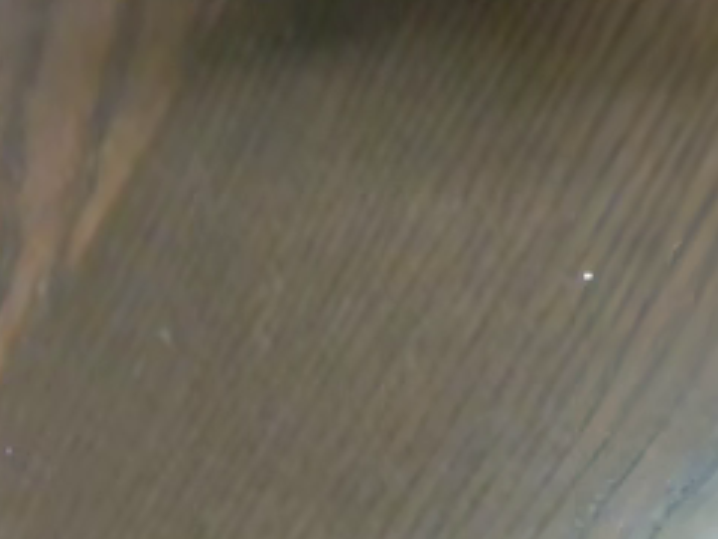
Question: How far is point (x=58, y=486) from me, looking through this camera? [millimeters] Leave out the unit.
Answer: 286

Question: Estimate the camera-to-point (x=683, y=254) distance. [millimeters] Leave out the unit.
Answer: 216

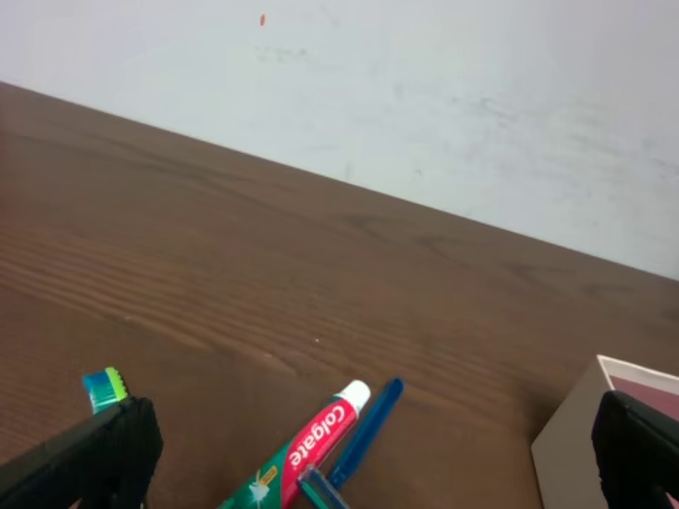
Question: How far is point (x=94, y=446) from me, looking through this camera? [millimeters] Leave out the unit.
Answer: 77

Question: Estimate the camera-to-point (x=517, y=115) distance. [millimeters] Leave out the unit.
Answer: 542

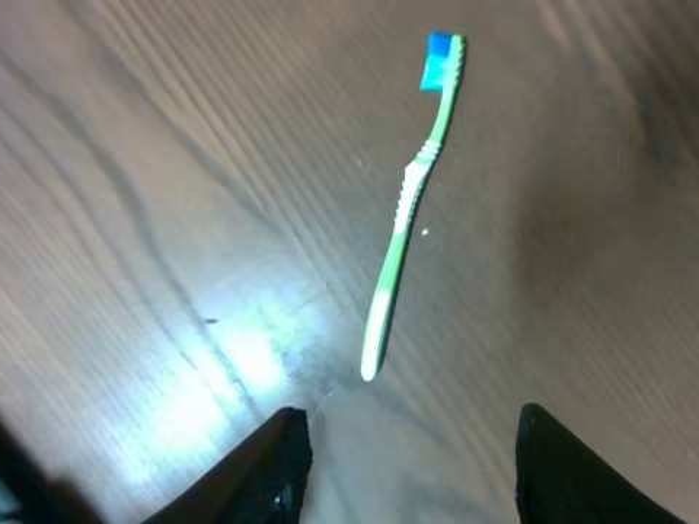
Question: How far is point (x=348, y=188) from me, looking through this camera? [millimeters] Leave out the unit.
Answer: 262

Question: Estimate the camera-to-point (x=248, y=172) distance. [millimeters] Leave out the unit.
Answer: 270

